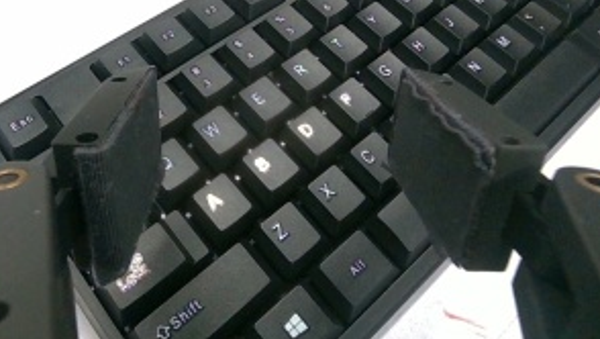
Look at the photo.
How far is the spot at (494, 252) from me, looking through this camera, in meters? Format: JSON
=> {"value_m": 0.086}
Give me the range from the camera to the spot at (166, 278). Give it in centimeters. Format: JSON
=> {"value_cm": 11.7}
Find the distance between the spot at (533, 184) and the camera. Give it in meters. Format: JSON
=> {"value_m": 0.081}
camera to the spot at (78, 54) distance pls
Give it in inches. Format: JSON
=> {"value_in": 6.4}
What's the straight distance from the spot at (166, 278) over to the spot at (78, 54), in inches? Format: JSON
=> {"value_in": 4.0}
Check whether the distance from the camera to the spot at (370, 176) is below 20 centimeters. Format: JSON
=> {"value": true}
